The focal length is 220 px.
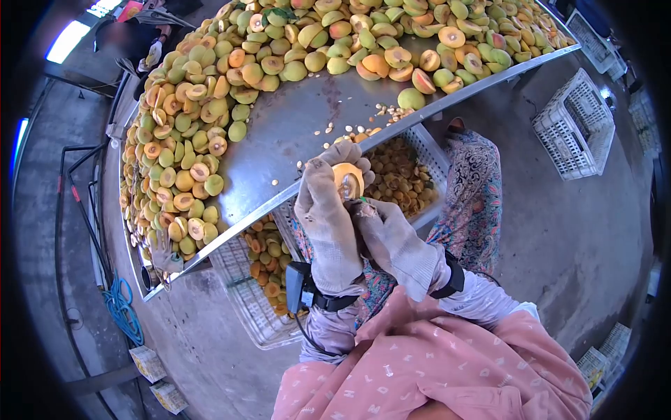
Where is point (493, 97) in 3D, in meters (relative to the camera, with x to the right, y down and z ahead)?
(0.694, -0.496, 0.699)

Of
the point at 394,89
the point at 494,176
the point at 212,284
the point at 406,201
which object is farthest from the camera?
the point at 212,284

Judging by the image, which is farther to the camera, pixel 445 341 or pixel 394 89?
pixel 394 89

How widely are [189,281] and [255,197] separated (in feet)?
3.138

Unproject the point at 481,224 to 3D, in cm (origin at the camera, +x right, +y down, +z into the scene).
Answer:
(27.5, 3.3, 35.3)

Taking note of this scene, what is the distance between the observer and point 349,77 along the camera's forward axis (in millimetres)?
465

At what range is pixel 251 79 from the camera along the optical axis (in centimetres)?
46.3

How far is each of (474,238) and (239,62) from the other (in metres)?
0.706

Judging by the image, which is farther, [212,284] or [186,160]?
[212,284]

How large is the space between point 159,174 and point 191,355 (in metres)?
1.336

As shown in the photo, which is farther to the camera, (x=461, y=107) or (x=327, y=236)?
(x=461, y=107)

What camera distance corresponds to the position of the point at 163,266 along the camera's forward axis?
433 millimetres

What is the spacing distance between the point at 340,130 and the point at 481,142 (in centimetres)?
31.0

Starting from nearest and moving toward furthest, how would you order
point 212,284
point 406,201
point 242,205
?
1. point 242,205
2. point 406,201
3. point 212,284

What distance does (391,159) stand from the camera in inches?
29.30

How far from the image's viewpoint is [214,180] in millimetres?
512

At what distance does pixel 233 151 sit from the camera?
1.775ft

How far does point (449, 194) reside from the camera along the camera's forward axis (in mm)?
400

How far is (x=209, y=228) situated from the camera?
0.495 metres

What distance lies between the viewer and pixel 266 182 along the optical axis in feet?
1.646

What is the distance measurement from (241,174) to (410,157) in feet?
1.790

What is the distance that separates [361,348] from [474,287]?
0.208m

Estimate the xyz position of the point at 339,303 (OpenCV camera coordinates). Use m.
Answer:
(-0.001, 0.125, 0.260)
